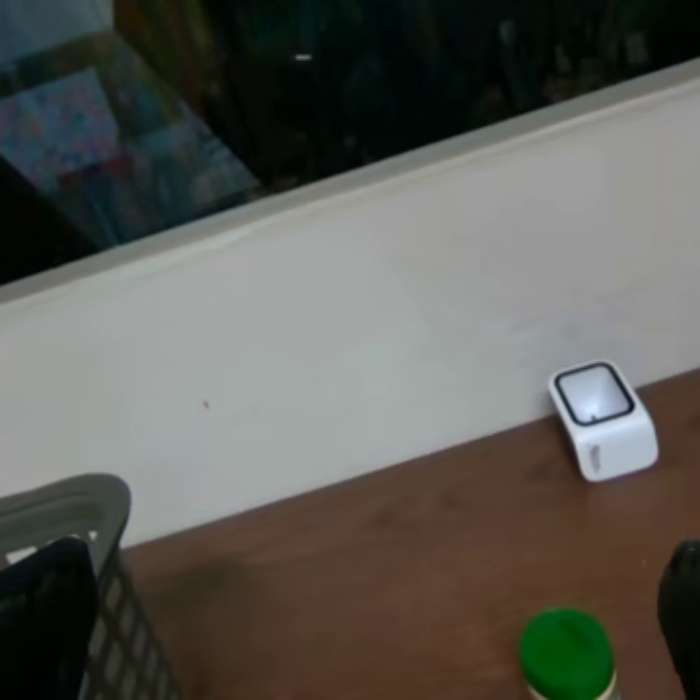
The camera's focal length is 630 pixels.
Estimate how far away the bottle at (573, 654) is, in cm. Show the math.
Real size ≈ 6.3 cm
Edge pixels: (520, 654), (611, 654)
Size in pixels = 611 - 520 = 91 px
Distance from the camera = focal length · real size / size in pixels = 630 · 6.3 / 91 = 43.6 cm
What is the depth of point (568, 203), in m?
0.726
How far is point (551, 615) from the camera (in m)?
0.475
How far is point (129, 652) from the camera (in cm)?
42.0
